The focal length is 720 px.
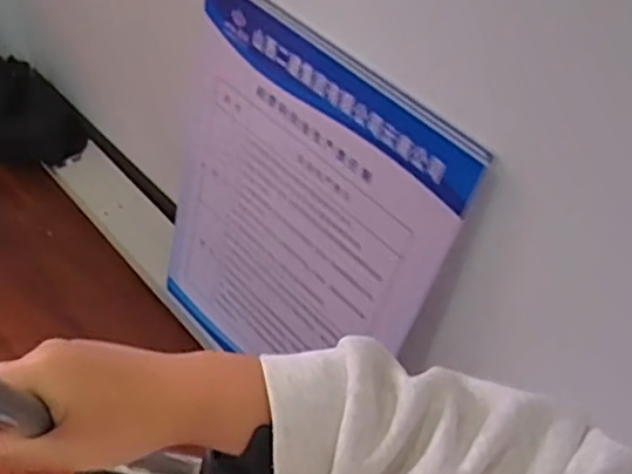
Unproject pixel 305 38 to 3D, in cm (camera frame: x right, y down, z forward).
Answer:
(-1.7, -29.6, 108.6)

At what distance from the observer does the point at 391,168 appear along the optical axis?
1.038 m

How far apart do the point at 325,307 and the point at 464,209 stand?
36.6 centimetres

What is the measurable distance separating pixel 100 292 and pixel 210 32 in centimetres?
64.9

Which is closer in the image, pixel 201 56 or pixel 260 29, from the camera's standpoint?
pixel 260 29

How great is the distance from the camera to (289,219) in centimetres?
125.5

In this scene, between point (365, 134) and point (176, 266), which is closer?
point (365, 134)

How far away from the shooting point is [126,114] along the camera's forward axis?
5.551 ft

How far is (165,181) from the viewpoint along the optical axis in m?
1.692

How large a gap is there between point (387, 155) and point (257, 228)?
36.9cm

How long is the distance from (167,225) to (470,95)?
919mm

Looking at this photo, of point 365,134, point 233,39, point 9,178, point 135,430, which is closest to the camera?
point 135,430

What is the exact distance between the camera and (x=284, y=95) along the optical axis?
1147 millimetres

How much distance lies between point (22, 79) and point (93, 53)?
0.292m

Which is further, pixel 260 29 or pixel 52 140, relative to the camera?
pixel 52 140

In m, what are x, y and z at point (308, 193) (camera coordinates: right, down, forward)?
(-0.013, -0.072, 1.191)

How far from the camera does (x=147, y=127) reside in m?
1.642

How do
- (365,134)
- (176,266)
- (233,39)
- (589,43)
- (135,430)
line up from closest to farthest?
(135,430) → (589,43) → (365,134) → (233,39) → (176,266)

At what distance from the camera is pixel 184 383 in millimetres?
368

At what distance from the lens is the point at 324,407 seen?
1.203 ft

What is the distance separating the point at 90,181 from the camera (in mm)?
1766

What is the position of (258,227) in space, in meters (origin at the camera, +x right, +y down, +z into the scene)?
(-0.106, -0.018, 1.319)

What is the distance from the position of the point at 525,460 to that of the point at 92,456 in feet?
0.702
